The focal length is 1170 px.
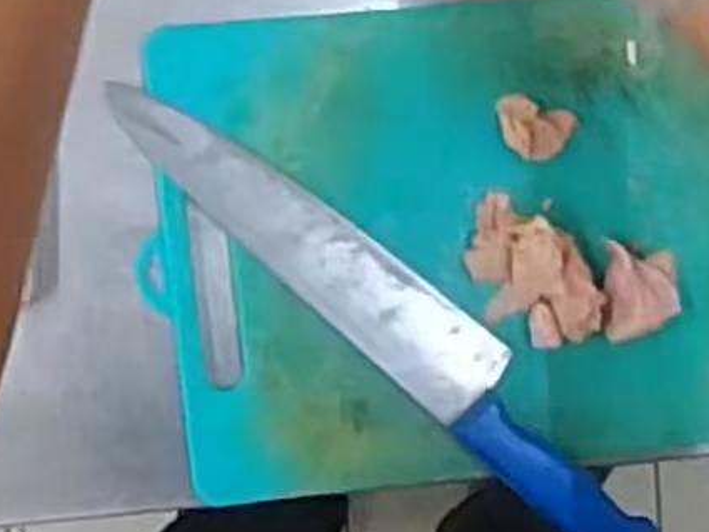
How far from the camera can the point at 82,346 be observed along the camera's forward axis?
0.621m

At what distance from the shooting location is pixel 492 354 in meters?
0.615

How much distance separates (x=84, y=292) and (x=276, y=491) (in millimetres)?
144

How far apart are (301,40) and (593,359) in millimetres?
228

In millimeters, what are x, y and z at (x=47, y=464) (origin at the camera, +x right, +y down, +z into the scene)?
(-163, 106, 636)

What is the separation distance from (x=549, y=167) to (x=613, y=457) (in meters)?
0.171

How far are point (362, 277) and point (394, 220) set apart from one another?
3.4 cm

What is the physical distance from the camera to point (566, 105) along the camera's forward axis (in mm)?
614

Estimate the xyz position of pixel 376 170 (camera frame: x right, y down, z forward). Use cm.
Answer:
(1.1, -5.0, 61.2)

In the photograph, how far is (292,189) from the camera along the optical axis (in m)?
0.609

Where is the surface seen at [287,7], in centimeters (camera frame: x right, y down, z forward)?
(-3.5, -13.4, 61.2)

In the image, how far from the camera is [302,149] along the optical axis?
607mm

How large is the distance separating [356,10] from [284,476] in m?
0.246

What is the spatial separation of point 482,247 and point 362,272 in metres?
0.064

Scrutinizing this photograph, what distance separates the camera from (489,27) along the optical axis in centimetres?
60.6

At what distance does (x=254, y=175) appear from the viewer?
607 mm

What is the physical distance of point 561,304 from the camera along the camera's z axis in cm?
60.8

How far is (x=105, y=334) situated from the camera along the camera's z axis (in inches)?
24.41
